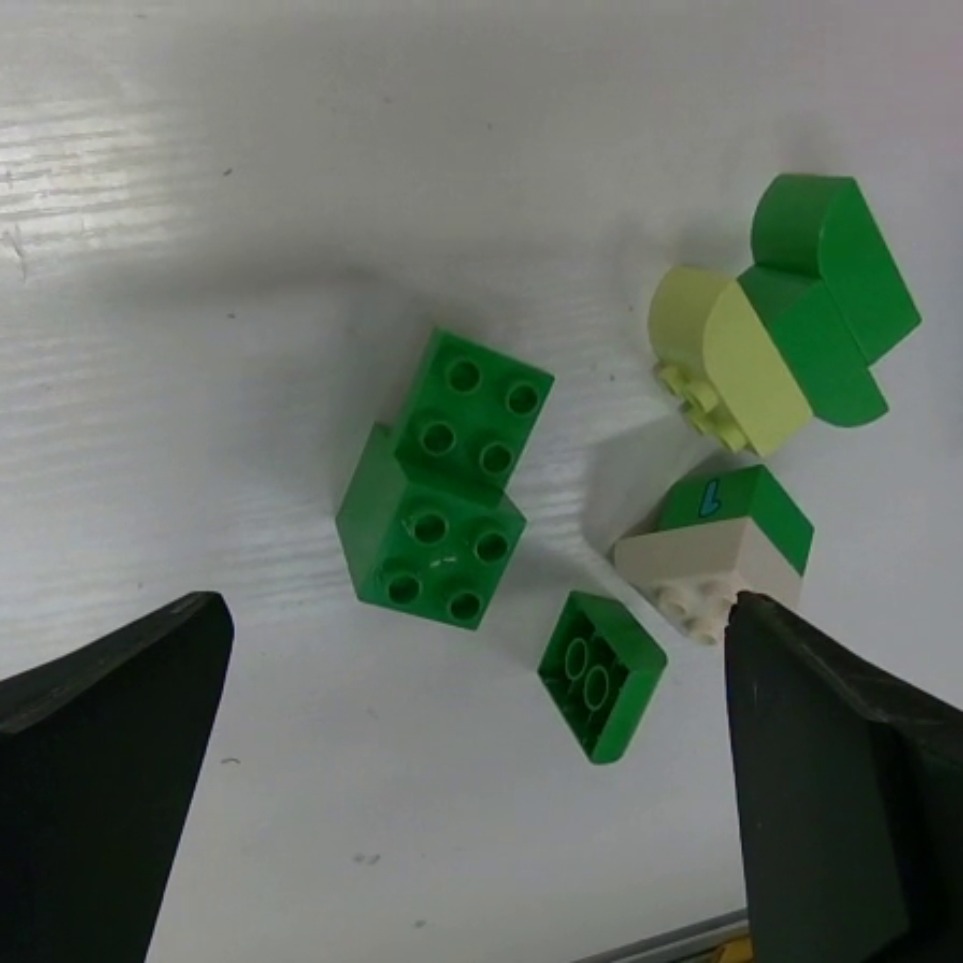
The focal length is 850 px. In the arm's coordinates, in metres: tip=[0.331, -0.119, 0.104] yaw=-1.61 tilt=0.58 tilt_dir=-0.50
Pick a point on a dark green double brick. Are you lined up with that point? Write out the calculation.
Dark green double brick: at (430, 527)
Where the gripper would land: (397, 527)
Offset right in the image ≈ 0.008 m
Offset up in the image ≈ -0.001 m
Image right, in the arm's axes = (cos(yaw), sin(yaw)) = (cos(-1.61), sin(-1.61)) = (-0.039, -0.999)
Image up, in the arm's axes = (-sin(yaw), cos(yaw)) = (0.999, -0.039)
Move = offset right × image right + offset up × image up = 0.008 × (-0.039, -0.999) + (-0.001) × (0.999, -0.039) = (-0.001, -0.008) m
Target = tip + move = (0.331, -0.119) + (-0.001, -0.008) = (0.330, -0.127) m
Length of the move = √((-0.001)² + (-0.008)²) = 0.008 m
Lined up (within 0.02 m)? 0.008 < 0.02, so yes
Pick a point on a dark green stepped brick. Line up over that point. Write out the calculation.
Dark green stepped brick: at (602, 665)
Where the gripper would land: (397, 527)
Offset right in the image ≈ 0.063 m
Offset up in the image ≈ -0.059 m
Image right, in the arm's axes = (cos(yaw), sin(yaw)) = (cos(-1.61), sin(-1.61)) = (-0.039, -0.999)
Image up, in the arm's axes = (-sin(yaw), cos(yaw)) = (0.999, -0.039)
Move = offset right × image right + offset up × image up = 0.063 × (-0.039, -0.999) + (-0.059) × (0.999, -0.039) = (-0.061, -0.061) m
Target = tip + move = (0.331, -0.119) + (-0.061, -0.061) = (0.270, -0.180) m
Length of the move = √((-0.061)² + (-0.061)²) = 0.086 m
Lined up to begin with (within 0.02 m)? 0.086 ≥ 0.02, so no
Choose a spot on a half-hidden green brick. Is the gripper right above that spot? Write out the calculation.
Half-hidden green brick: at (751, 493)
Where the gripper would land: (397, 527)
Offset right in the image ≈ 0.104 m
Offset up in the image ≈ -0.008 m, after correcting for the viewing angle (in raw pixels, the point is above the landing spot)
Image right, in the arm's axes = (cos(yaw), sin(yaw)) = (cos(-1.61), sin(-1.61)) = (-0.039, -0.999)
Image up, in the arm's axes = (-sin(yaw), cos(yaw)) = (0.999, -0.039)
Move = offset right × image right + offset up × image up = 0.104 × (-0.039, -0.999) + (-0.008) × (0.999, -0.039) = (-0.012, -0.104) m
Target = tip + move = (0.331, -0.119) + (-0.012, -0.104) = (0.319, -0.223) m
Length of the move = √((-0.012)² + (-0.104)²) = 0.105 m
Lined up (within 0.02 m)? 0.105 ≥ 0.02, so no
